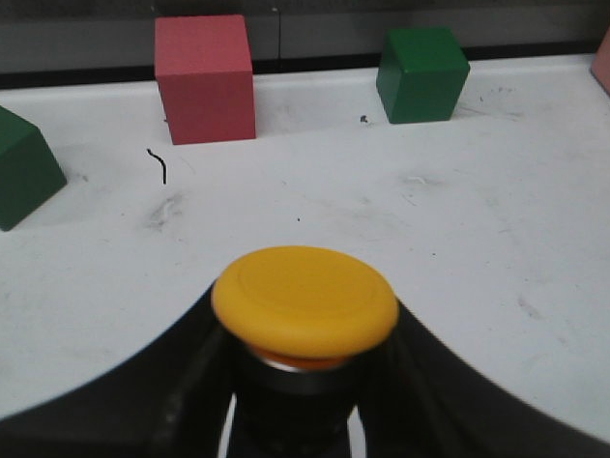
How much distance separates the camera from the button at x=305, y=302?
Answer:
~9.7 cm
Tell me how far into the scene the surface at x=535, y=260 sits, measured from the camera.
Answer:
~29.7 cm
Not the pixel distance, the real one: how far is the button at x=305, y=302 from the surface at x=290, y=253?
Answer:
~2.2 cm
